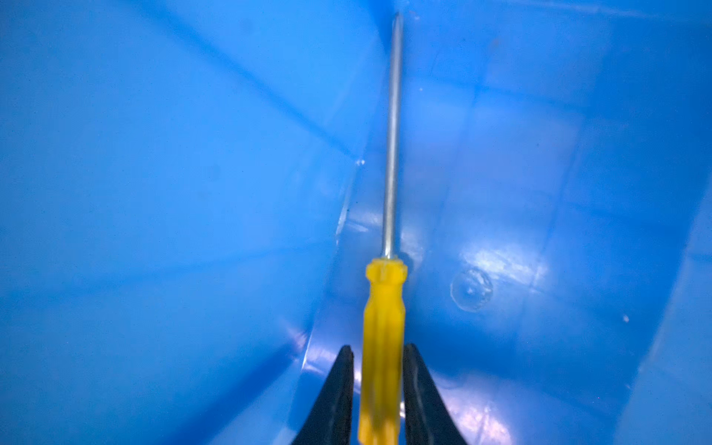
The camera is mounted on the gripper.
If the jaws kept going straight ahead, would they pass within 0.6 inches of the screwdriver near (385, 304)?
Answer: No
